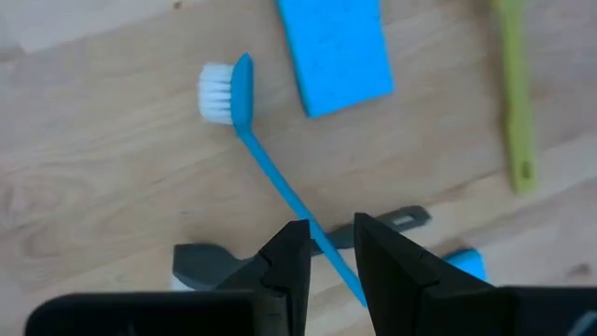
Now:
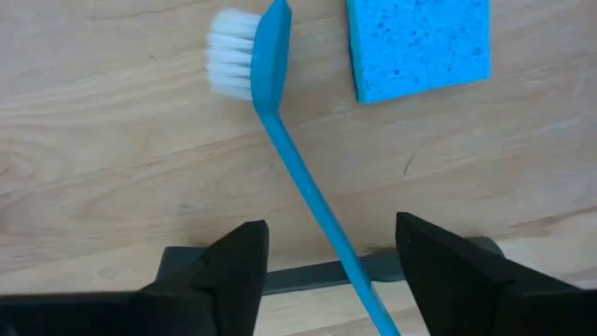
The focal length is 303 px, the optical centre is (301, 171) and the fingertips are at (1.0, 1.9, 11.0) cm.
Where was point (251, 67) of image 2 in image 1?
[230, 101]
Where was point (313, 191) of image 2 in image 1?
[286, 186]
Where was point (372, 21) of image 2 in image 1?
[309, 59]
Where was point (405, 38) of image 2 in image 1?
[334, 69]
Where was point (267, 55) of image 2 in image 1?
[241, 91]
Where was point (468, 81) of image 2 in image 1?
[380, 95]
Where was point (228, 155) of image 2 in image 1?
[216, 168]
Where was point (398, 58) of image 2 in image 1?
[332, 83]
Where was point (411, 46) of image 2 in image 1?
[339, 74]
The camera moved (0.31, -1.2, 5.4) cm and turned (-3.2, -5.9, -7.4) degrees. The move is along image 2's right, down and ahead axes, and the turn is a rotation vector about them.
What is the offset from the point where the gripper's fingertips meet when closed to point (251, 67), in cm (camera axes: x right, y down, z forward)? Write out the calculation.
Match in image 1: (230, 101)
Lens distortion: small
Corrected for the turn = (230, 101) rotated by (3.2, 5.9, 7.4) degrees = (272, 78)
Shift in x = 272 - 251 = 21 px
Pixels from centre = 272 - 301 = -29 px
Depth = (focal length · move right - pixels from centre · move ahead) / shift = (303 · 0.31 - (-29) · 5.4) / 21 = (93.93 - (-156.6)) / 21 = 250.53 / 21 = 11.9 cm
Right of the camera = (x - centre x) · depth / focal length = (251 - 301) · 11.9 / 303 = -2.0 cm
Down from the camera = (y - centre y) · depth / focal length = (67 - 171) · 11.9 / 303 = -4.1 cm
Offset = (right, down, depth) - fingertips = (-2.0, -4.1, 11.9) - (1.0, 1.9, 11.0) = (-3.0, -6.0, 0.9) cm
Would the fingertips close on that exact spot? no
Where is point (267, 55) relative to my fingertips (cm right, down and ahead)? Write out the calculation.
Match in image 1: (241, 91)
Lens distortion: small
Corrected for the turn = (241, 91) rotated by (3.2, 5.9, 7.4) degrees = (284, 69)
Shift in x = 284 - 267 = 17 px
Pixels from centre = 284 - 301 = -17 px
Depth = (focal length · move right - pixels from centre · move ahead) / shift = (303 · 0.31 - (-17) · 5.4) / 17 = (93.93 - (-91.8)) / 17 = 185.73 / 17 = 10.9 cm
Right of the camera = (x - centre x) · depth / focal length = (267 - 301) · 10.9 / 303 = -1.2 cm
Down from the camera = (y - centre y) · depth / focal length = (55 - 171) · 10.9 / 303 = -4.2 cm
Offset = (right, down, depth) - fingertips = (-1.2, -4.2, 10.9) - (1.0, 1.9, 11.0) = (-2.2, -6.1, -0.1) cm
Would the fingertips close on that exact spot? no
